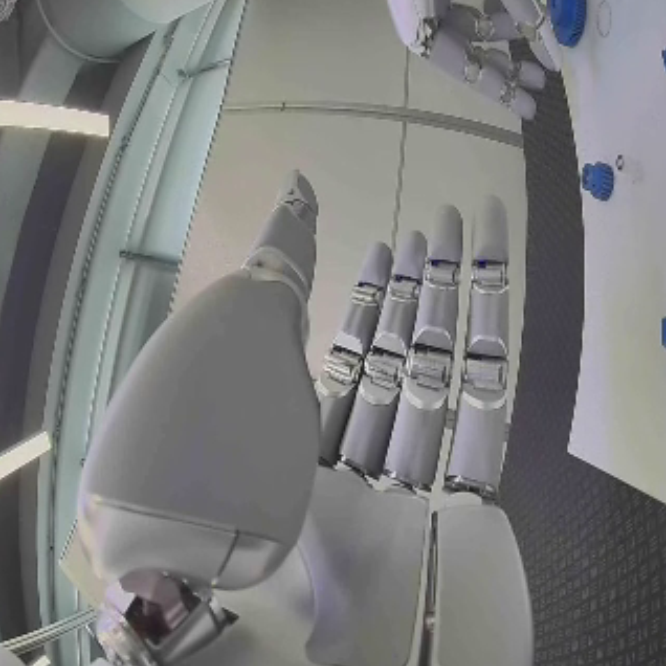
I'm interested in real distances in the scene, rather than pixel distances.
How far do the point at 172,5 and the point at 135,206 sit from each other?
3.835ft

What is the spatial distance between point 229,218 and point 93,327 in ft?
4.118

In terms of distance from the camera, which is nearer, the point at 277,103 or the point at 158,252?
the point at 277,103

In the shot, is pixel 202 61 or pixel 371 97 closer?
pixel 371 97

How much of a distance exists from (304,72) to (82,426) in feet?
7.282

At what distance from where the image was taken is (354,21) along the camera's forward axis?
1.054 metres

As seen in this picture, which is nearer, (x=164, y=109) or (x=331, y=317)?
(x=331, y=317)

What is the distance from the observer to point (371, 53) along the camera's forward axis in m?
1.039

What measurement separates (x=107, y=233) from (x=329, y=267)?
1.572 m

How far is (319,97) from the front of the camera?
3.503 feet

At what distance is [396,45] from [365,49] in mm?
147

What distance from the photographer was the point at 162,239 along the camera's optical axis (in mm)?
1659

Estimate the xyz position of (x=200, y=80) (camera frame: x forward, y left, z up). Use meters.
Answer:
(1.695, 0.991, 1.600)

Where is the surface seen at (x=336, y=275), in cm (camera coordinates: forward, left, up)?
(102.9, -1.3, 16.8)

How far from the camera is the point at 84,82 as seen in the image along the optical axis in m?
1.140

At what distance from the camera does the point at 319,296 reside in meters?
1.016

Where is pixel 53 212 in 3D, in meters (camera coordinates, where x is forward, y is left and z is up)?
(1.135, 1.741, 0.589)

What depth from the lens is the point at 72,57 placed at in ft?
3.193

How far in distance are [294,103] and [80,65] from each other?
1.697 metres

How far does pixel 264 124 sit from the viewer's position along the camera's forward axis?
3.610 feet

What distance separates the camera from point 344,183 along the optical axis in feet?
3.407
